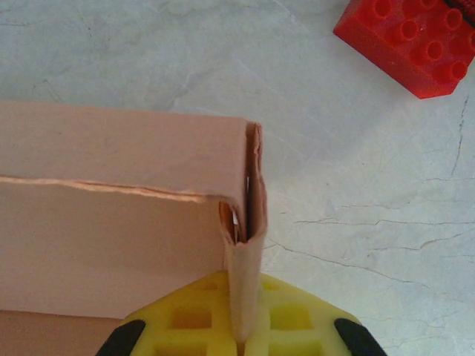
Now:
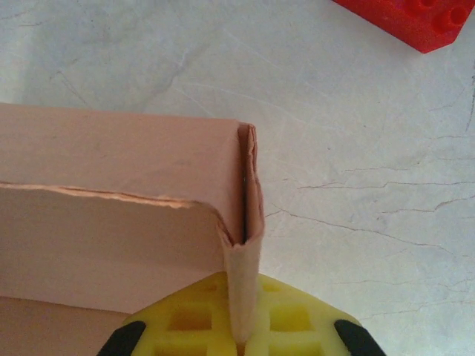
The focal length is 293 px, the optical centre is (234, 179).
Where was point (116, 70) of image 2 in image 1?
[112, 85]
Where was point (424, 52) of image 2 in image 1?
[421, 98]
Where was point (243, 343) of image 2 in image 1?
on the gripper
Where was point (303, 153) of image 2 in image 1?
[302, 187]
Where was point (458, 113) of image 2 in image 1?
[446, 158]
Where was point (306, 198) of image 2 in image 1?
[302, 232]
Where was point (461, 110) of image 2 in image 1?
[448, 155]
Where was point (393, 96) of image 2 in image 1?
[391, 136]
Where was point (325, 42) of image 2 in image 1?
[331, 79]
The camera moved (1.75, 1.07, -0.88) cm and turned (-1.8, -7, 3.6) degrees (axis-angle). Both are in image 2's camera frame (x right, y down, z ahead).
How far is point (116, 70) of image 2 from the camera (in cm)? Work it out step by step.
Same point in image 1: (112, 85)
Lens distortion: small
Corrected for the turn = (112, 85) rotated by (1.8, 7, -3.6) degrees = (146, 86)
Disparity in x = 146 − 116 = 30 px
Pixels from centre = 146 − 234 = -88 px
Depth = (focal length × move right − pixels from centre × move ahead) / disparity = (293 × 1.75 − (-88) × (-0.88)) / 30 = (512.75 − 77.44) / 30 = 435.31 / 30 = 14.5 cm
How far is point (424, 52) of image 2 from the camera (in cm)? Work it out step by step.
Same point in image 1: (421, 98)
Lens distortion: small
Corrected for the turn = (421, 98) rotated by (1.8, 7, -3.6) degrees = (472, 66)
Disparity in x = 472 − 424 = 48 px
Pixels from centre = 472 − 234 = 238 px
Depth = (focal length × move right − pixels from centre × move ahead) / disparity = (293 × 1.75 − 238 × (-0.88)) / 48 = (512.75 − (-209.44)) / 48 = 722.19 / 48 = 15.0 cm
